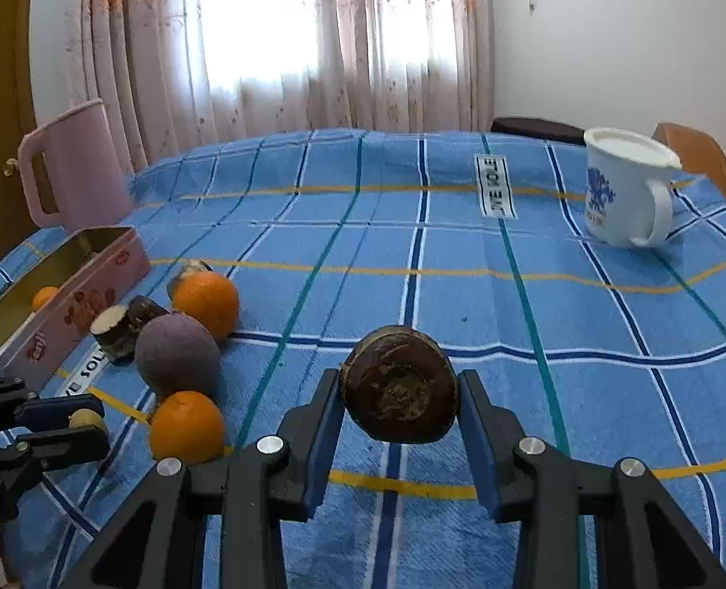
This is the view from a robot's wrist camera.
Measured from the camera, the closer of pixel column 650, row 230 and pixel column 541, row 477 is pixel column 541, row 477.
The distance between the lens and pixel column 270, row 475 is 0.07m.
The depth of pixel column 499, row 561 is 0.09m.
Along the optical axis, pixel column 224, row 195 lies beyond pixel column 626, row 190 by 0.21m.
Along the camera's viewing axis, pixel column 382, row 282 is 0.25m out.
